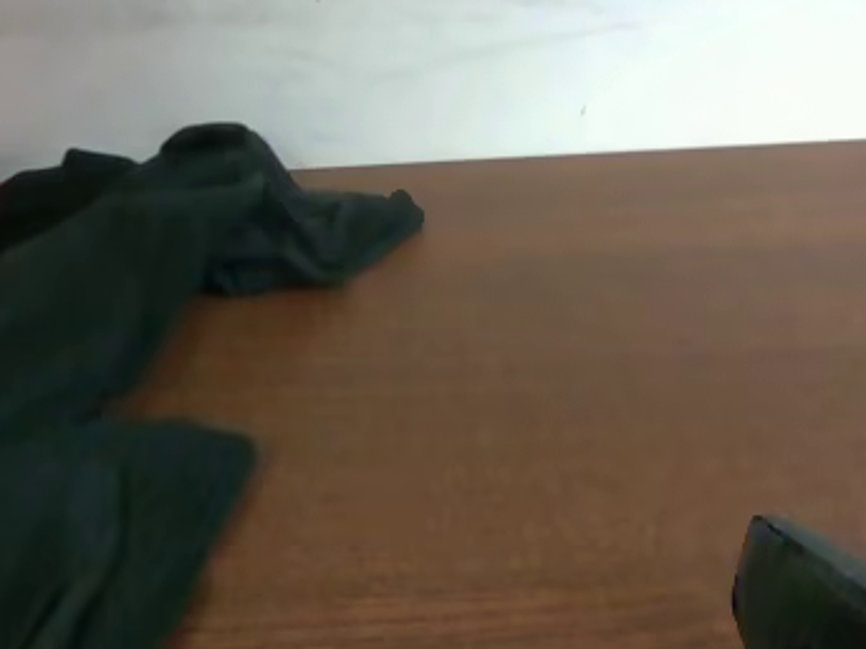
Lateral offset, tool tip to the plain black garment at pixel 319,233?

left 1.6 centimetres

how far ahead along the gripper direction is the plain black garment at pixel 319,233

about 36.8 centimetres

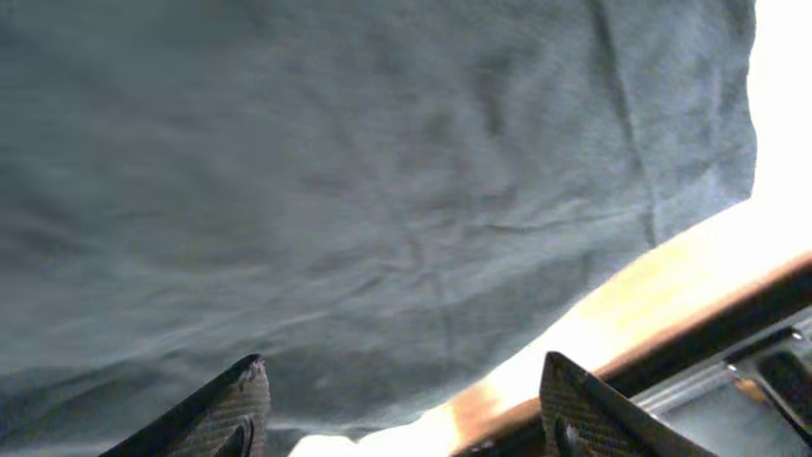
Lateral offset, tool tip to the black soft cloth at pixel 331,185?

left 2.4 centimetres

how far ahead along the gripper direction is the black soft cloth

about 5.6 centimetres

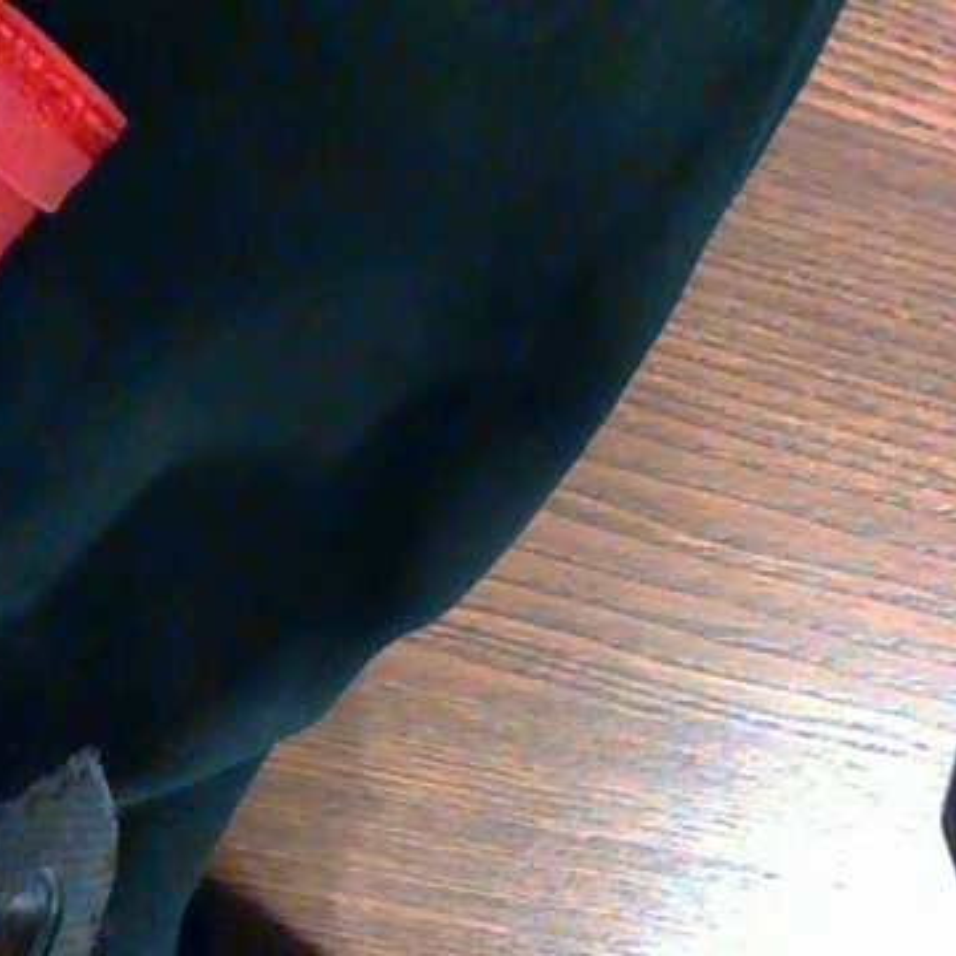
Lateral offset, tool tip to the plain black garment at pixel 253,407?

left 4.1 centimetres

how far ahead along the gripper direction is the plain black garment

about 5.0 centimetres

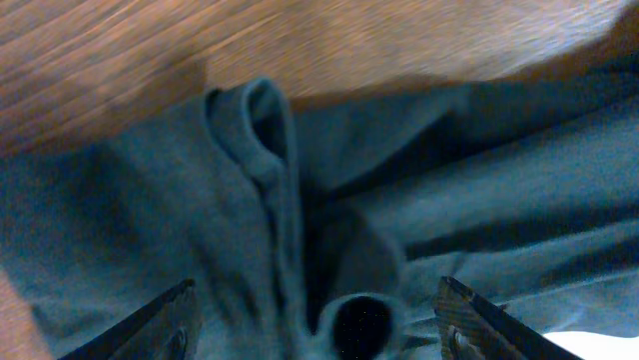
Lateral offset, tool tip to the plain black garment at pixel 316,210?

left 0.1 centimetres

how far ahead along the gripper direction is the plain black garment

about 4.7 centimetres

